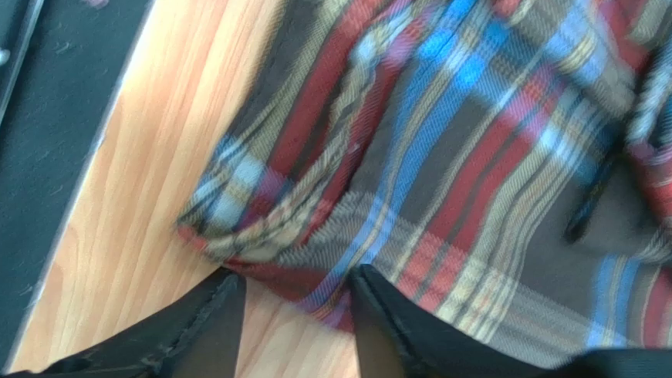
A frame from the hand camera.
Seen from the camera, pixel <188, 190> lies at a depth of 5.2 in.
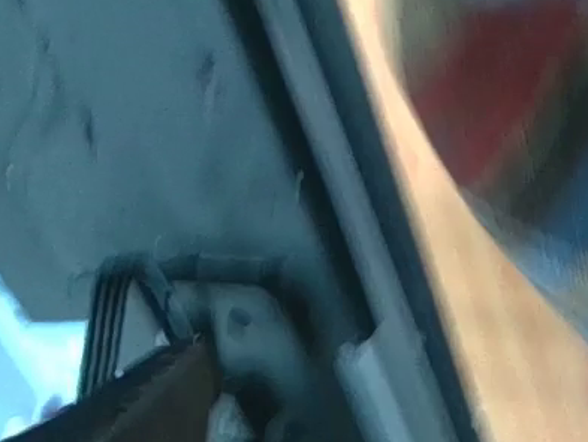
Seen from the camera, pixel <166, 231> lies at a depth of 9.5 in.
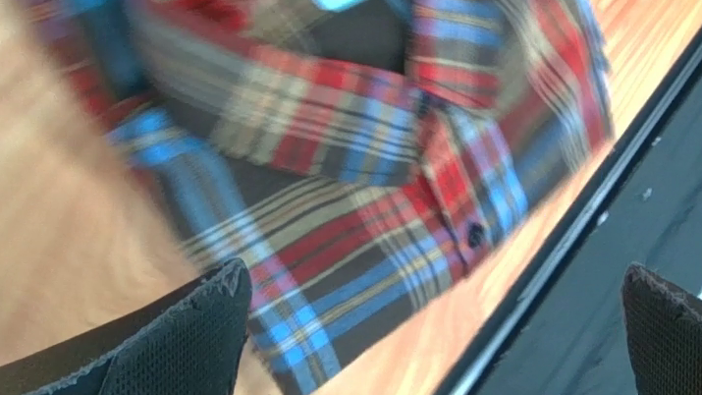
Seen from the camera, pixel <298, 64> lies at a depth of 10.3 in.
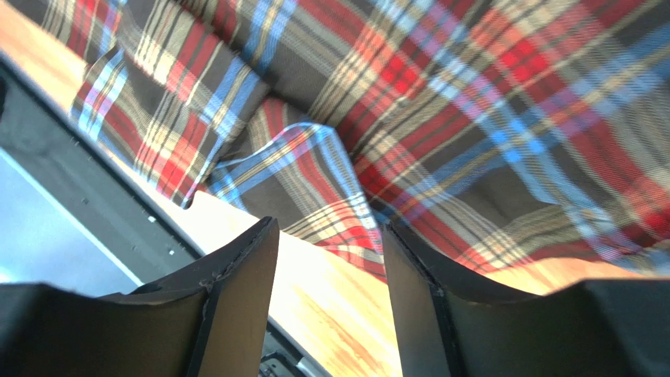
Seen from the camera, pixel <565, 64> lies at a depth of 6.7 in.
